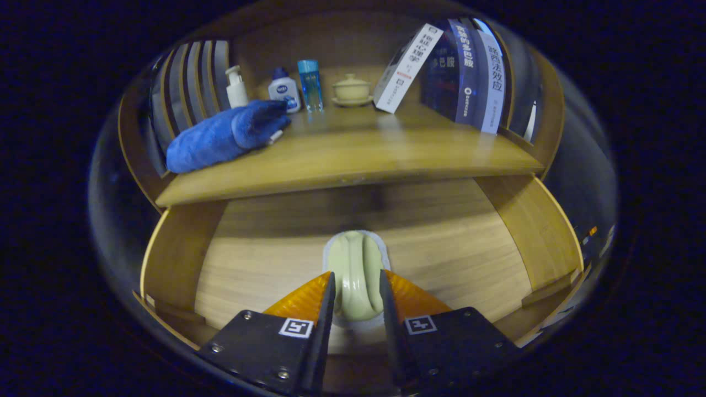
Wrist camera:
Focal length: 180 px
Question: Find the distance between the blue cloth located at (226, 135) and the camera.
A. 139 mm B. 84 mm
Answer: A. 139 mm

Question: What's the distance to the countertop located at (353, 160) from the camera position?
A. 150 mm B. 75 mm C. 38 mm D. 19 mm
Answer: A. 150 mm

Question: Let me know the depth of the lidded cup located at (352, 89).
A. 140 mm B. 75 mm C. 262 mm D. 40 mm
Answer: C. 262 mm

